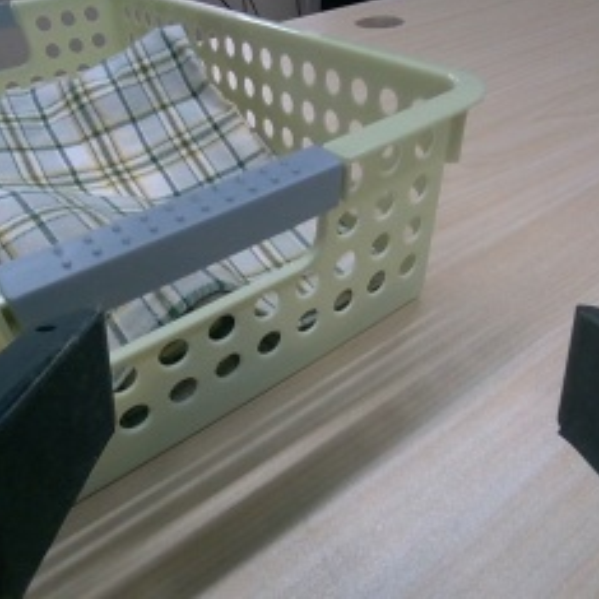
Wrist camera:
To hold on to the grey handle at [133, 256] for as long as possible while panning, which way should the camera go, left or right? left
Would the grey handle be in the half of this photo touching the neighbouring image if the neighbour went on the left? yes
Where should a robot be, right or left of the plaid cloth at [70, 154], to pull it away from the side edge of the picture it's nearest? right
